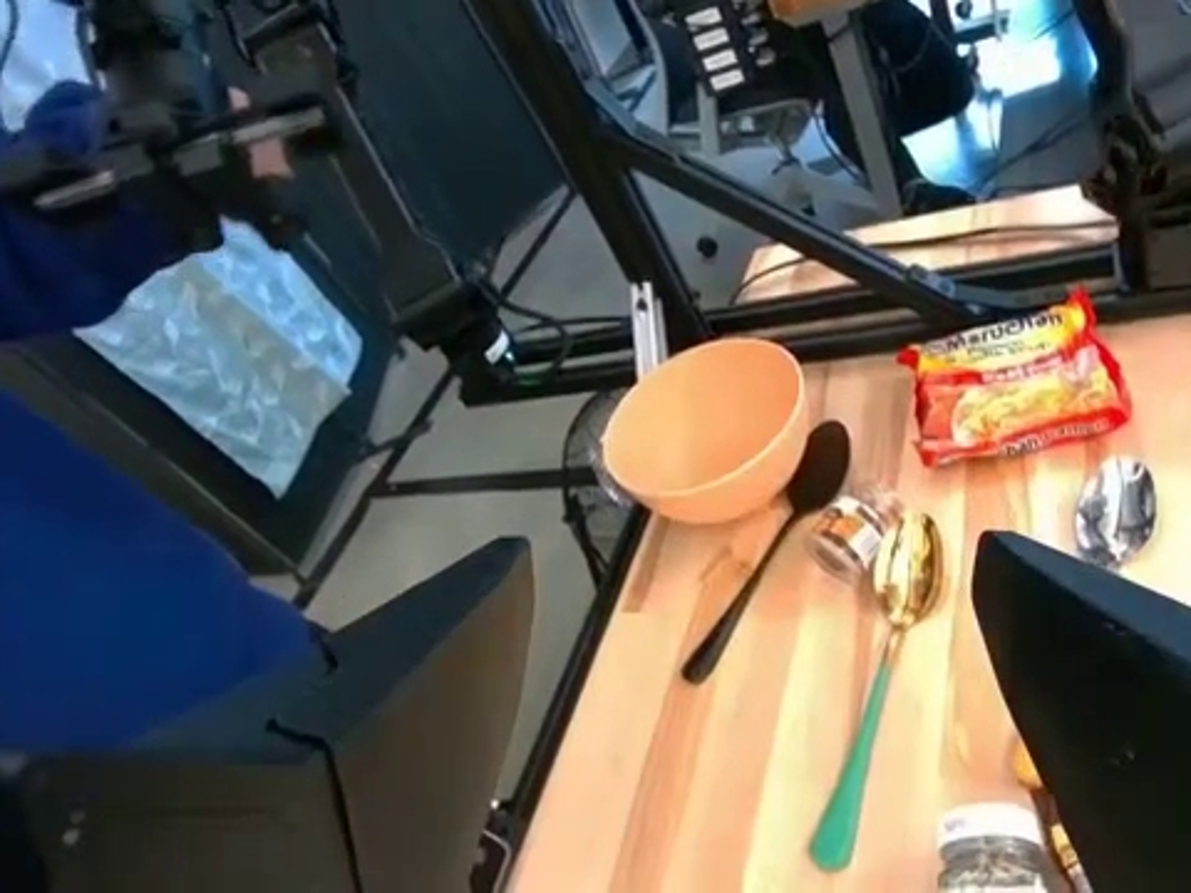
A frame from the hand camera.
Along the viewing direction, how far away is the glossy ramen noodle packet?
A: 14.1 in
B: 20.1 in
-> B: 20.1 in
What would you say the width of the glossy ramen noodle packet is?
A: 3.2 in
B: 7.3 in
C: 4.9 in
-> C: 4.9 in
